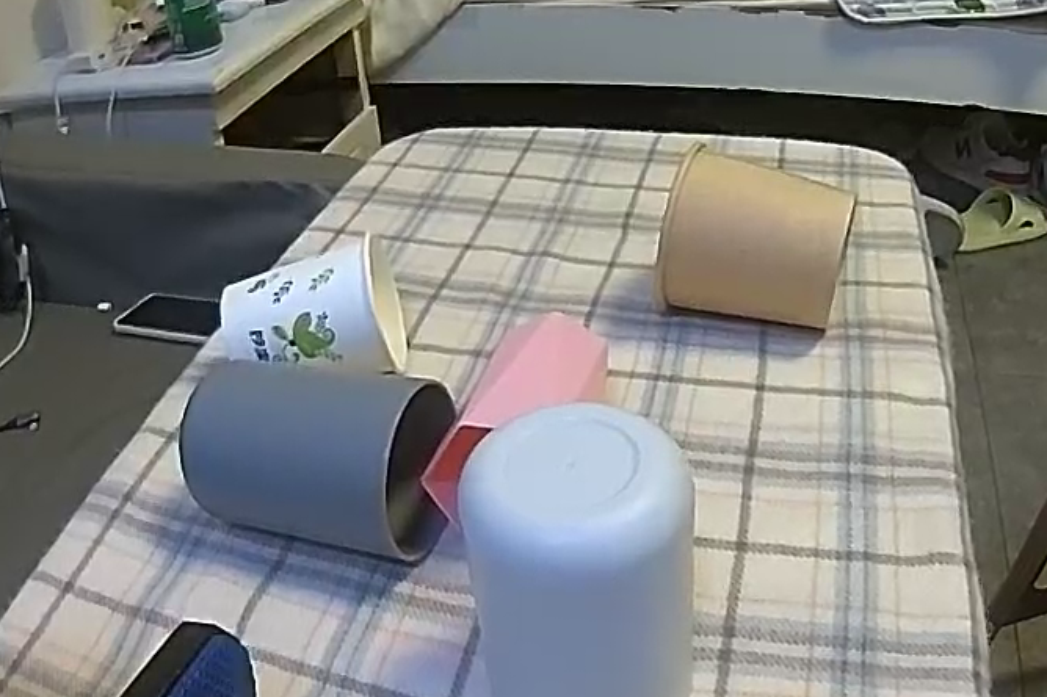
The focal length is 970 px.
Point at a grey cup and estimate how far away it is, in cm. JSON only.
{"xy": [315, 453], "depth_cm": 34.4}
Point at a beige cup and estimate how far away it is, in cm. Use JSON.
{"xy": [751, 241], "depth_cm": 46.6}
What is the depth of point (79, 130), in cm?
104.3
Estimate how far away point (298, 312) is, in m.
0.435
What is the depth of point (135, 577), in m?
0.362
